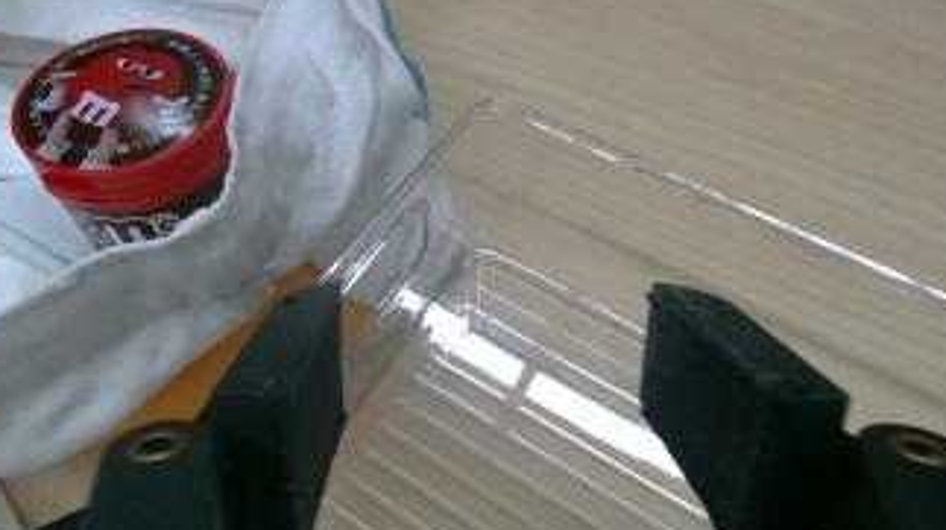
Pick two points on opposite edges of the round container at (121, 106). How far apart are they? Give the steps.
Physical span ≈ 6.2 cm
Edge pixels: (51, 189), (224, 63)
Span in the image = √((224 - 51)² + (189 - 63)²) = 214 px
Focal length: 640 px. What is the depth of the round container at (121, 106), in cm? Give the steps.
Depth = focal length × physical span / span in the image = 640 × 6.2 / 214 = 18.5 cm
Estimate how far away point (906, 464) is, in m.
0.065
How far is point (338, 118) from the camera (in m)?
0.164
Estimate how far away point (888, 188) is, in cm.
27.0
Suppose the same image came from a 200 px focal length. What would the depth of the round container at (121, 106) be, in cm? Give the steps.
Depth = focal length × physical span / span in the image = 200 × 6.2 / 214 = 5.8 cm
